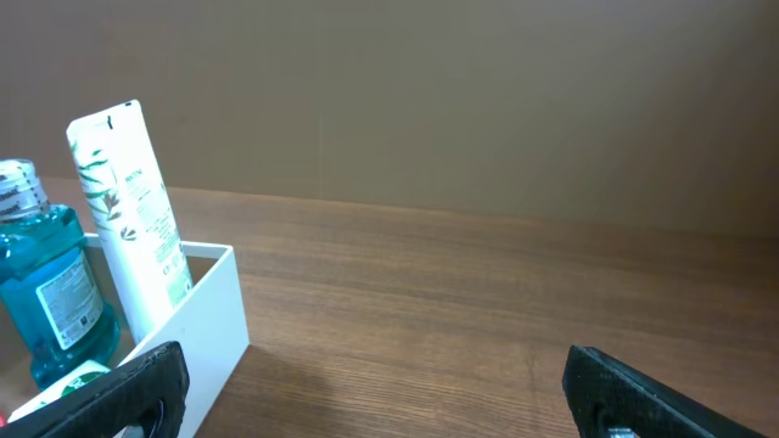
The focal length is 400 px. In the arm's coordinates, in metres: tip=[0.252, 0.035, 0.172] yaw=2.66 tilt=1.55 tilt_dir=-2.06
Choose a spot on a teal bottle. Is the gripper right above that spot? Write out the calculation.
Teal bottle: at (63, 316)
Where the gripper would land: below the image
Offset right in the image ≈ -0.227 m
Offset up in the image ≈ 0.151 m
Image right, in the arm's axes = (cos(yaw), sin(yaw)) = (cos(2.66), sin(2.66)) = (-0.886, 0.463)
Image up, in the arm's axes = (-sin(yaw), cos(yaw)) = (-0.463, -0.886)
Move = offset right × image right + offset up × image up = -0.227 × (-0.886, 0.463) + 0.151 × (-0.463, -0.886) = (0.131, -0.239) m
New position = tip + move = (0.252, 0.035) + (0.131, -0.239) = (0.383, -0.204) m
Distance to move = √(0.131² + (-0.239)²) = 0.273 m
Lined up (within 0.02 m)? 0.273 ≥ 0.02, so no
